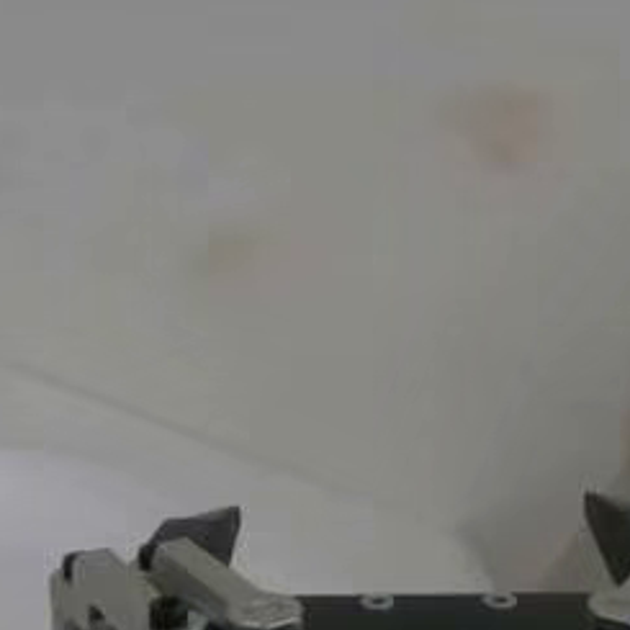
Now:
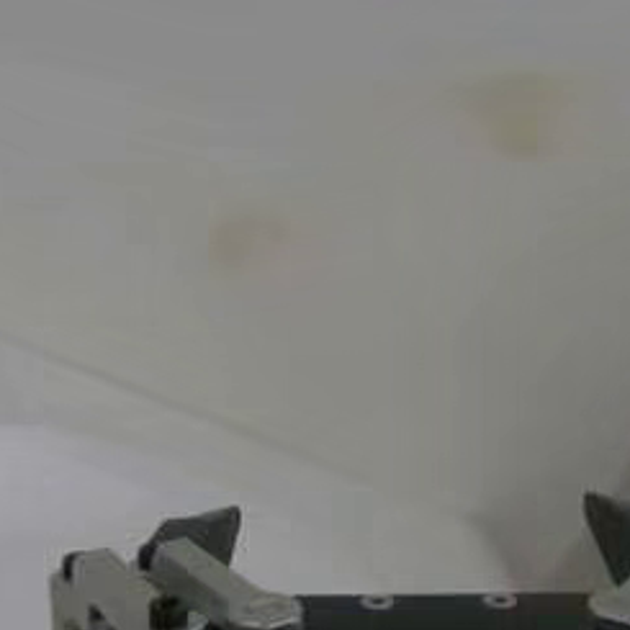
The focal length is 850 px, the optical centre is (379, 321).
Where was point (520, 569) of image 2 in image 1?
[503, 580]
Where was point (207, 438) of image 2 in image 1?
[192, 455]
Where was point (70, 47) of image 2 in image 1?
[52, 65]
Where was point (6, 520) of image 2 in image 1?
out of view
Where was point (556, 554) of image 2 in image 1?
[549, 557]
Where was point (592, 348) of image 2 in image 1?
[576, 359]
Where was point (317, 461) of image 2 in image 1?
[303, 476]
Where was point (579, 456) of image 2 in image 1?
[565, 467]
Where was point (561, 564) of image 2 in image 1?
[555, 567]
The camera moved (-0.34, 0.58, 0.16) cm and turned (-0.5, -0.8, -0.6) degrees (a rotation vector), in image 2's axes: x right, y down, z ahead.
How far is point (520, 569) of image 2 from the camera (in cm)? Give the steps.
Match in image 1: (503, 580)
Lens distortion: small
Without the rotation = (503, 580) rotated by (0.5, 0.8, 0.6) degrees = (512, 574)
Disparity in x = 512 − 520 = -8 px, too small to triangulate
Depth by eye ≈ 73.9 cm
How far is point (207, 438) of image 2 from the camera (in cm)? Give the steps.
Match in image 1: (192, 455)
Lens distortion: small
Without the rotation = (192, 455) rotated by (0.5, 0.8, 0.6) degrees = (203, 445)
Disparity in y = 445 − 438 = 7 px, too small to triangulate
Depth by eye ≈ 63.8 cm
